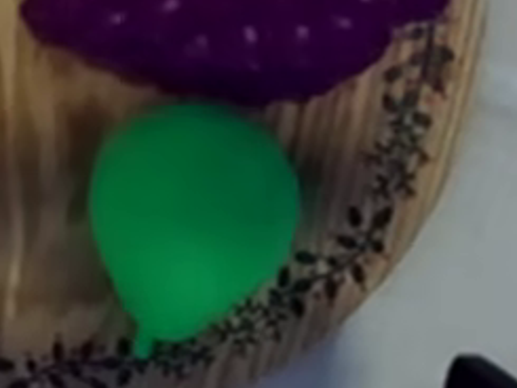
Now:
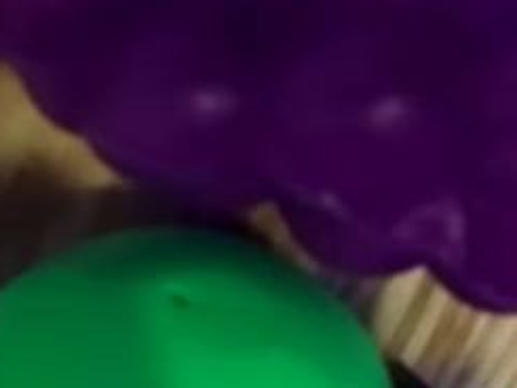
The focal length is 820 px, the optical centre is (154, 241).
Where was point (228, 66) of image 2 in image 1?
[123, 9]
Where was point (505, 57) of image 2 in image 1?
out of view
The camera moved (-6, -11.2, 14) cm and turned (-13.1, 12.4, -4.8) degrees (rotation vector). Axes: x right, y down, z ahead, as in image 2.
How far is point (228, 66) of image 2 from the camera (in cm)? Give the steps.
Match in image 1: (123, 9)
Lens distortion: too large to triangulate
Depth: about 7.9 cm
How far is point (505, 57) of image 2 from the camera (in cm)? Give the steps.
Match in image 1: out of view, so can't triangulate
Depth: about 7.3 cm
